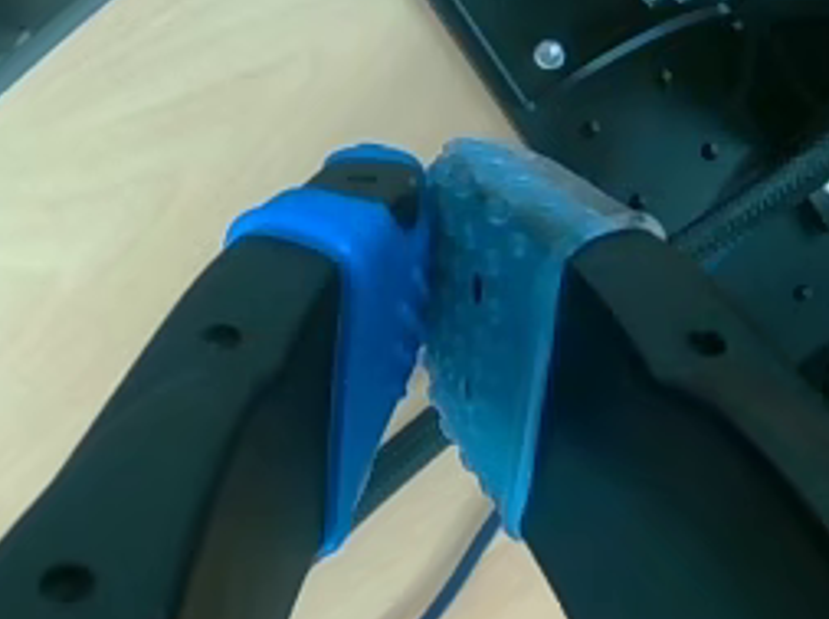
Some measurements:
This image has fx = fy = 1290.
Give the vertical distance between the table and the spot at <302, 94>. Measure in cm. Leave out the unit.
0.0
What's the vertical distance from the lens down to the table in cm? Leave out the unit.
43.0
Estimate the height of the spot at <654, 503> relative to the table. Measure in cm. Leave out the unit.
34.0
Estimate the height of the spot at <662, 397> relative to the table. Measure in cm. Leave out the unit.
34.3
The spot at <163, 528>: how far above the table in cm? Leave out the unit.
35.7
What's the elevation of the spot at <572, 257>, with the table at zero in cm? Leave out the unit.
32.7
